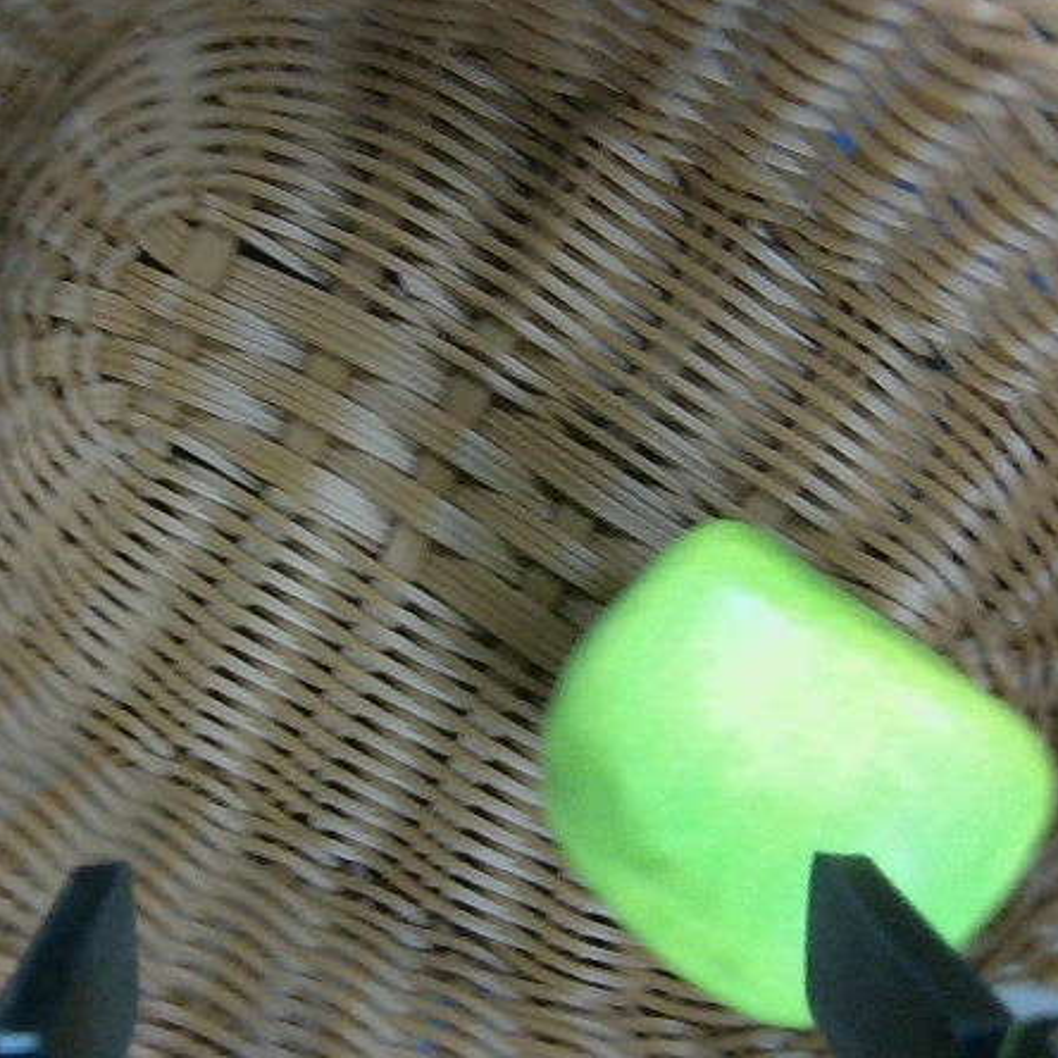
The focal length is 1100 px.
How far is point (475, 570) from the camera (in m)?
0.242
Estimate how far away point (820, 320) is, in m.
0.235
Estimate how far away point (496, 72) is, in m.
0.231
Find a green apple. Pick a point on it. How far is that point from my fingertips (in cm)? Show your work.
Where the fingertips would meet: at (468, 892), depth ≈ 16.0 cm
Green apple: at (747, 723), depth ≈ 18.3 cm
Ahead = object depth − fingertip depth = 18.3 − 16.0 = 2.3 cm
Right of the fingertips ≈ 4.8 cm
Down from the fingertips ≈ -1.9 cm
Total distance = √(ahead² + right² + down²) = √(2.3² + 4.8² + (-1.9)²) = 5.7 cm
